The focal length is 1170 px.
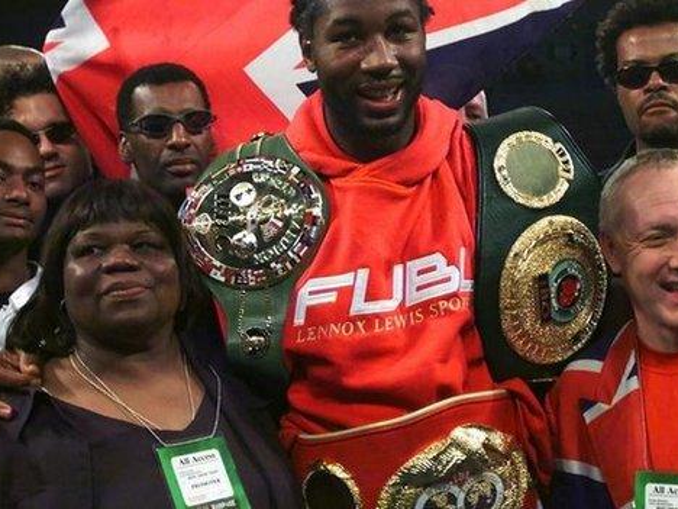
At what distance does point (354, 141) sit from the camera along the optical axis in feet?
5.58

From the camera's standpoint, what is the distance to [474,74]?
8.23 ft

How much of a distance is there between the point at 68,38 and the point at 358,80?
4.42 feet

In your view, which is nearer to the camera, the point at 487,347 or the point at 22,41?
the point at 487,347

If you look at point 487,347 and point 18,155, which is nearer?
point 487,347

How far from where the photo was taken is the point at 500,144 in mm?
1676

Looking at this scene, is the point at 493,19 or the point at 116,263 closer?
the point at 116,263

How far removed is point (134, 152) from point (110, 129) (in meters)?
0.37

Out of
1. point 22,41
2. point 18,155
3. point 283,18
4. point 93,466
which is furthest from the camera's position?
point 22,41

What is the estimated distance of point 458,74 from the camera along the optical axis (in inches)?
98.0

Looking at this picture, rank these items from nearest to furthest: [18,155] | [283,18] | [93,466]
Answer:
1. [93,466]
2. [18,155]
3. [283,18]

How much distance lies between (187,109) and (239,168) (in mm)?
691

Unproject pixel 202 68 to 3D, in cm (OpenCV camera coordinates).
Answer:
(-32, -43, 273)

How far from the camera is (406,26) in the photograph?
64.4 inches

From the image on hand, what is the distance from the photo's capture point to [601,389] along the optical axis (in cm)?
165

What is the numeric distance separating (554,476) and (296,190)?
1.81ft

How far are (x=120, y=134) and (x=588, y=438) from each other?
1233 millimetres

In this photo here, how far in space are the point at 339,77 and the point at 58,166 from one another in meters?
1.12

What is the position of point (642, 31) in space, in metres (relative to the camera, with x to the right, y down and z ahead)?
(0.60, -0.44, 2.29)

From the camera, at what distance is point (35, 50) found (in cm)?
320

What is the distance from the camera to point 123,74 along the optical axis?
9.01ft

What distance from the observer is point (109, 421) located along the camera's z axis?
155 centimetres

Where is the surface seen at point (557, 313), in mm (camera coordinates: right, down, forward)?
(308, 84, 1648)
